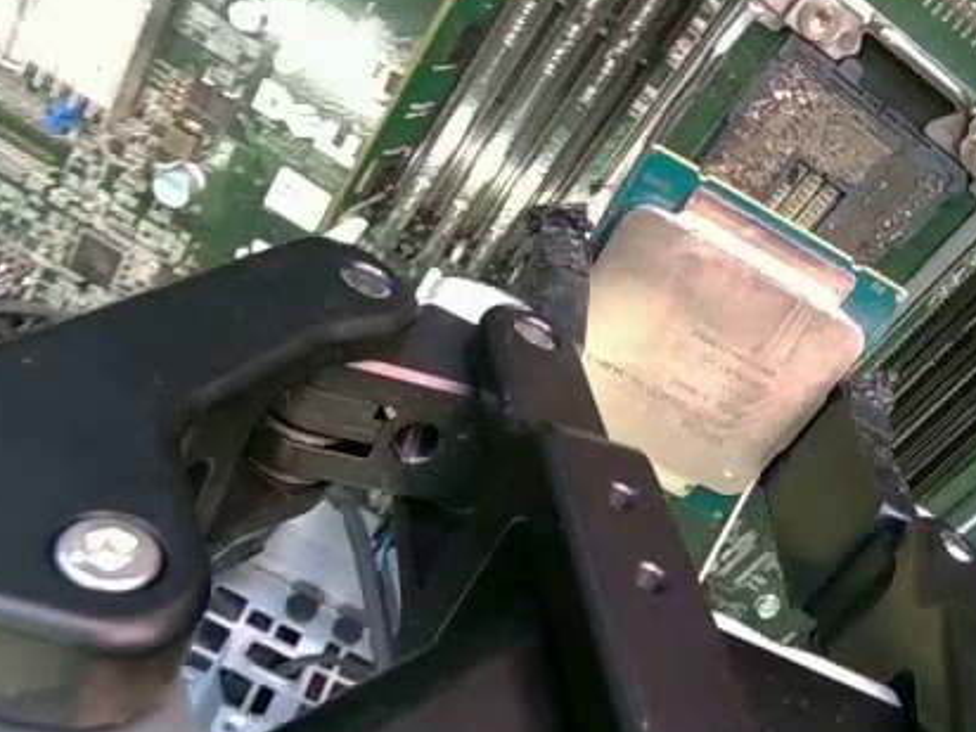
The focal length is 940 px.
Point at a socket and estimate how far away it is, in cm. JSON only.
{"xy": [856, 133], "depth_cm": 20.2}
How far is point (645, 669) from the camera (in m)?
0.068
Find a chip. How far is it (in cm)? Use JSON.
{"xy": [723, 337], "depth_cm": 14.2}
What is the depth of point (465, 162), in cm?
21.0
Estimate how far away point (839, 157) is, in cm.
20.6
